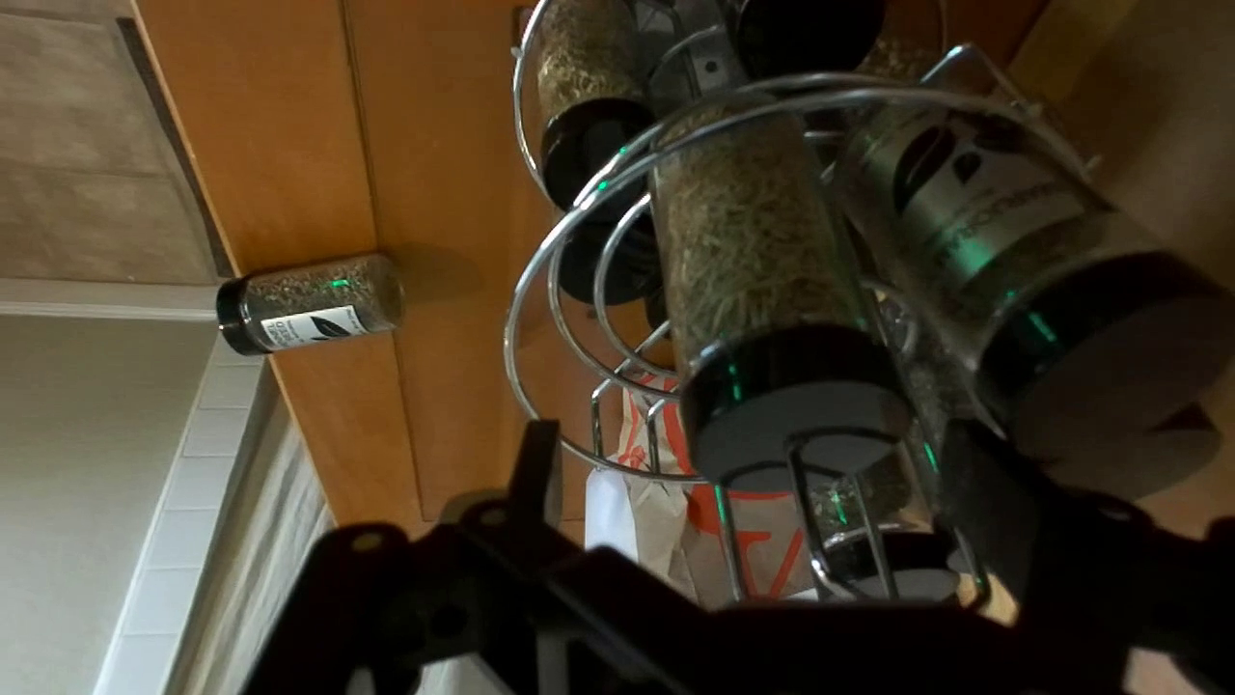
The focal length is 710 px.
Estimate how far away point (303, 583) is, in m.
0.098
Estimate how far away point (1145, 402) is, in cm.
14.7
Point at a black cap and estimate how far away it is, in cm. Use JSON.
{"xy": [229, 297], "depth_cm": 39.5}
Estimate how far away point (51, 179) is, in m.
1.430
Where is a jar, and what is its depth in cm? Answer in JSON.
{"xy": [332, 300], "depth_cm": 39.0}
